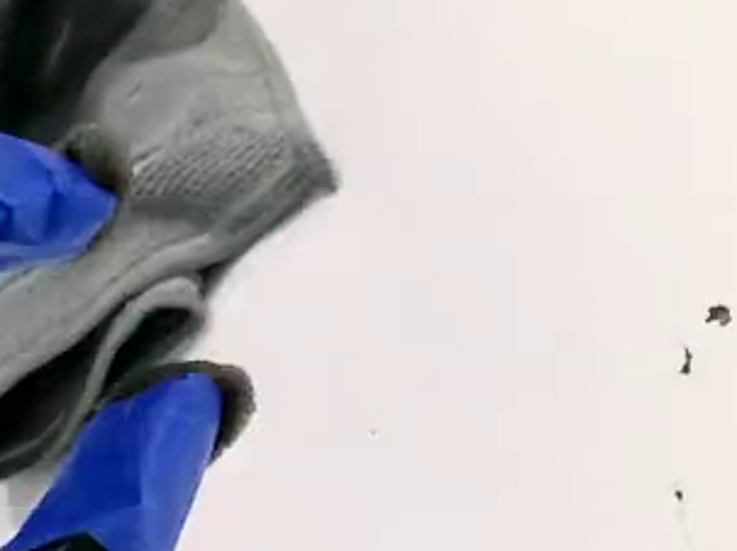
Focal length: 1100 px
[request] Using depth, how far is the spot at pixel [503, 13] from the spot at pixel [635, 474]? (Unit: inches)
[reply] Roughly 4.8 inches.
[request] Find the depth of the spot at pixel [669, 315]. (Unit: inches)
[reply] Roughly 7.1 inches.
[request] Check which of the spot at pixel [523, 479] and the spot at pixel [316, 20] is farther from the camera.
[reply] The spot at pixel [316, 20].
[request] What's the distance to the spot at pixel [340, 79] from the camera position? (Unit: inches)
[reply] Roughly 11.2 inches.
[request] The spot at pixel [503, 13]: how much farther than the spot at pixel [635, 474]? (Unit: inches)
[reply] Roughly 3.2 inches.
[request] At what distance from the camera does the spot at pixel [655, 240] appear? (Unit: inches)
[reply] Roughly 7.5 inches.
